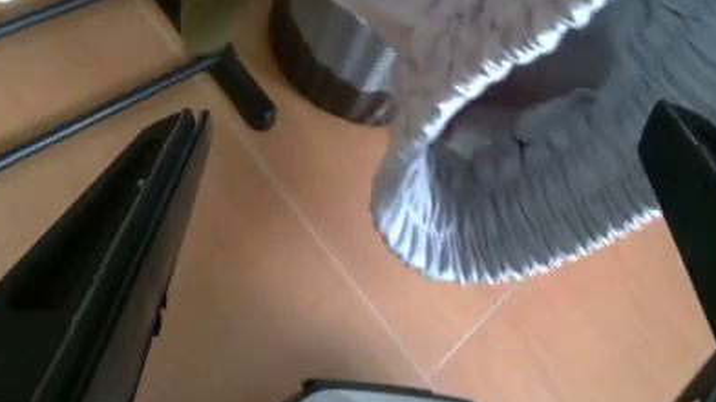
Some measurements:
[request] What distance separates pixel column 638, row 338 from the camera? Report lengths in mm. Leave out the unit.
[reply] 974
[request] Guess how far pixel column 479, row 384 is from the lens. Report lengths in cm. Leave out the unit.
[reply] 85.9
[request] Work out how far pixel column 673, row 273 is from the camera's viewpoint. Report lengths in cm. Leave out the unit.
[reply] 105.1
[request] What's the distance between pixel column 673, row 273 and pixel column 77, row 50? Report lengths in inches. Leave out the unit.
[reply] 40.5
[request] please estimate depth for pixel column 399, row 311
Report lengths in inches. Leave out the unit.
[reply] 34.0
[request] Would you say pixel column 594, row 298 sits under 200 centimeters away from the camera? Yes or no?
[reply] yes
